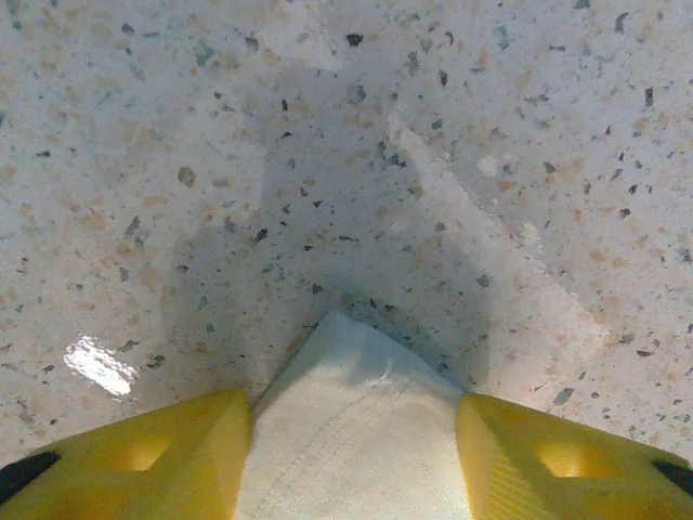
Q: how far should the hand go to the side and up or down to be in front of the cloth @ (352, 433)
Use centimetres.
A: right: 0.0 centimetres, then down: 0.3 centimetres
